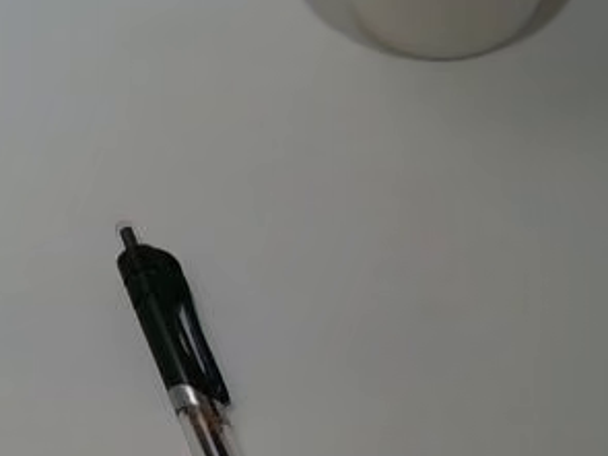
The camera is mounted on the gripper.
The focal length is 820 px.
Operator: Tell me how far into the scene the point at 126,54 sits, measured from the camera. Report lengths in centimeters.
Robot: 25.5 cm
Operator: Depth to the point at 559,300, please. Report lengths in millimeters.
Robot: 213 mm
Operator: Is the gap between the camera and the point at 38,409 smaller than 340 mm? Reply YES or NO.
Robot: YES
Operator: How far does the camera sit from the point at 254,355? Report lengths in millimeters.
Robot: 204 mm
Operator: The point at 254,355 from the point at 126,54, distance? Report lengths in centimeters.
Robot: 10.9 cm
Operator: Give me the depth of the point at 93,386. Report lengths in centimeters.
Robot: 20.0 cm
